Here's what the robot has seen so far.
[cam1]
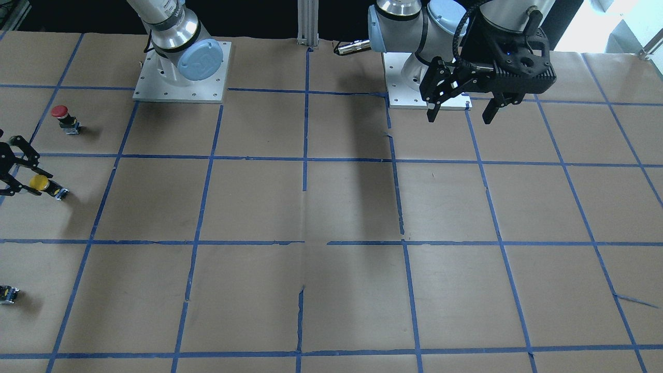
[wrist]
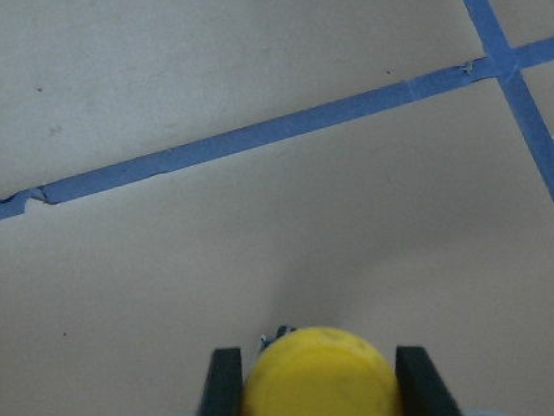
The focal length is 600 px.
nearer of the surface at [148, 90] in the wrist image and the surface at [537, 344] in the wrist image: The surface at [537, 344] in the wrist image
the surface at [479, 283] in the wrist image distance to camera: 22.6 centimetres
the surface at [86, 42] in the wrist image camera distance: 27.0 centimetres
